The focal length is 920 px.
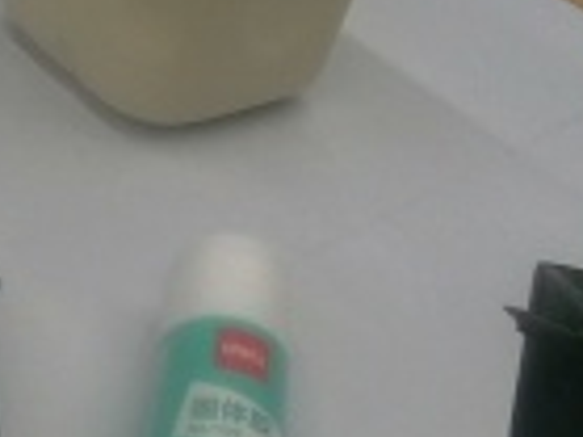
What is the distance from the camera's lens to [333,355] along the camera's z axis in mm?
205

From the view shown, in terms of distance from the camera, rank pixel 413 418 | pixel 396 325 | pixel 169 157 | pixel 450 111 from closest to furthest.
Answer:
pixel 413 418 → pixel 396 325 → pixel 169 157 → pixel 450 111

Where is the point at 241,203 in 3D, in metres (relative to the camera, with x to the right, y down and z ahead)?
(-0.014, -0.004, 0.240)

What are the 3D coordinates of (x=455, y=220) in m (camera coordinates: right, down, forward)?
(0.045, 0.001, 0.266)

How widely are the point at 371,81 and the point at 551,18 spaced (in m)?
0.135

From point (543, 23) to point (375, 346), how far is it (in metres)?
0.243

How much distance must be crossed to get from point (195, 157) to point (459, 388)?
0.306 ft

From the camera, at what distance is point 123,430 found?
0.169 m

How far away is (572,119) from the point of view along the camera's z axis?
0.343 meters

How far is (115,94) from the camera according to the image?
24.1 centimetres

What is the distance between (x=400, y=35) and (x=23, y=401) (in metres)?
0.233

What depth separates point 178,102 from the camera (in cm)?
24.1

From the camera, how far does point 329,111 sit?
293 mm

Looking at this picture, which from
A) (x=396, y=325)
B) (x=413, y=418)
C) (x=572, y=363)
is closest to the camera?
(x=572, y=363)

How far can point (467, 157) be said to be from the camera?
11.71 inches

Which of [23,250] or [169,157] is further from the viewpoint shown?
[169,157]

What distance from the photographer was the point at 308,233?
0.239 m

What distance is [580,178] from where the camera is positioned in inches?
12.16

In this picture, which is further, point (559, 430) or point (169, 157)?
point (169, 157)

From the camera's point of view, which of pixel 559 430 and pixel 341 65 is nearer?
pixel 559 430

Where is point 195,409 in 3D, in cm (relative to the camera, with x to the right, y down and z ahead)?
(-1.6, 3.1, 14.6)

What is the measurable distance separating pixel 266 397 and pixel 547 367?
0.065m
